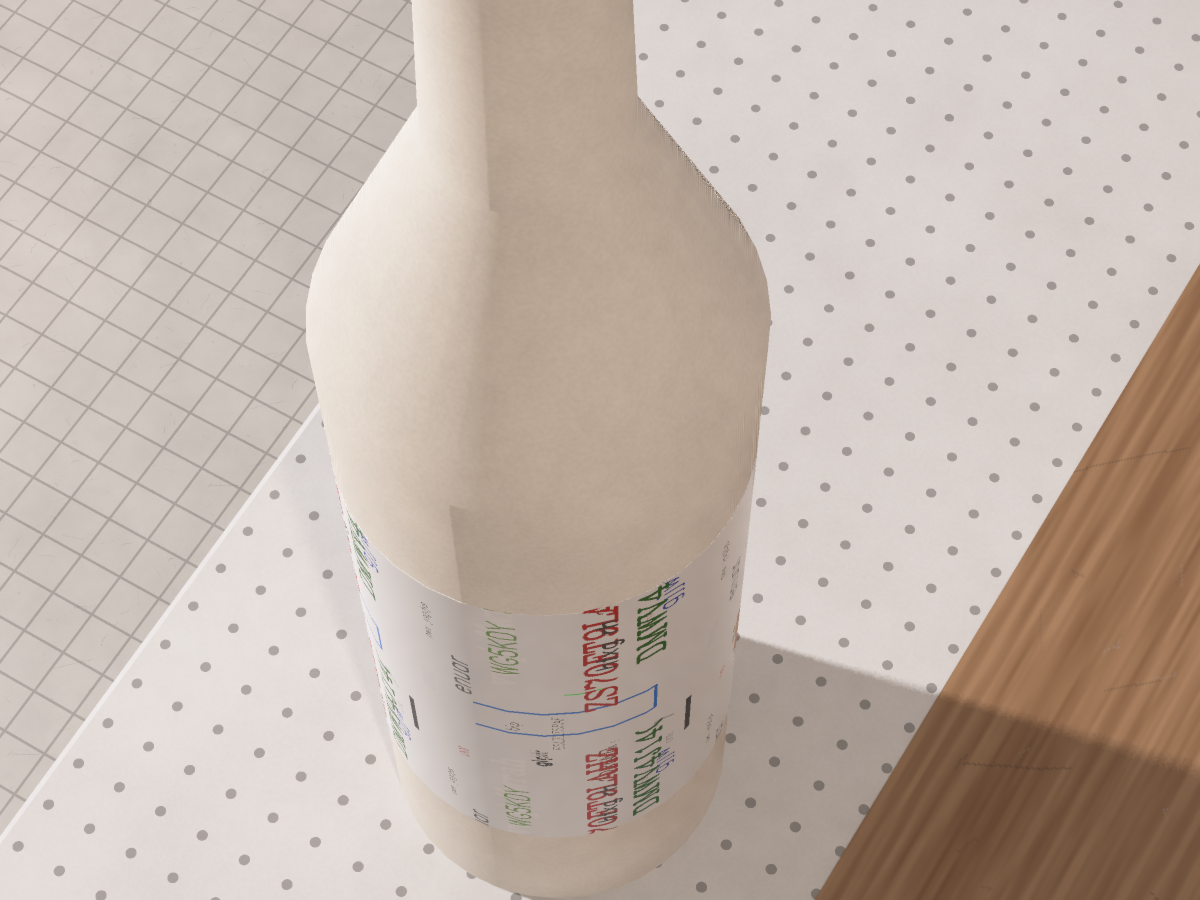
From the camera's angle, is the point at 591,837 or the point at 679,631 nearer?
the point at 679,631

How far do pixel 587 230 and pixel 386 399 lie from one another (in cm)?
4.7

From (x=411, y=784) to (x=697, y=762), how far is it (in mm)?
65

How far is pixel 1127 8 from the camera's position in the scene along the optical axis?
658mm

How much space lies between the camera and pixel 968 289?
614mm

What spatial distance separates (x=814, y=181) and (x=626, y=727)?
21.9 centimetres

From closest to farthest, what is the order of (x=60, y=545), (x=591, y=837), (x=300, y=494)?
(x=591, y=837), (x=300, y=494), (x=60, y=545)

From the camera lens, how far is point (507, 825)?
50.0 centimetres

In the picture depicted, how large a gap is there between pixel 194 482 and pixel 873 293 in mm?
916

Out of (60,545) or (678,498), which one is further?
(60,545)

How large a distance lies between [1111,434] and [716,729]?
14.8cm

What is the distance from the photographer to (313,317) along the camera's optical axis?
0.387 m

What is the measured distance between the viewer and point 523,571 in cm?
39.1

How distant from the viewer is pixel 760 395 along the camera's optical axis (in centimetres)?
39.7

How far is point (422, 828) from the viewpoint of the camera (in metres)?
0.544

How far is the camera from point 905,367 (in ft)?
1.978

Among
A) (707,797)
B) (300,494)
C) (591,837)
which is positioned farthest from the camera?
(300,494)

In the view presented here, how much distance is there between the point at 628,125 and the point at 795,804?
248 millimetres

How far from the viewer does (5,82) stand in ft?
5.308

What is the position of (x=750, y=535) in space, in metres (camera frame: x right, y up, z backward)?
(0.036, -0.021, -0.581)

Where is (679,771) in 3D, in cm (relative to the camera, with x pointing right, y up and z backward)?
(1.6, -6.7, -49.7)

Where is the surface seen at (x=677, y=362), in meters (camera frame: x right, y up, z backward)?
(0.012, 0.013, -0.366)
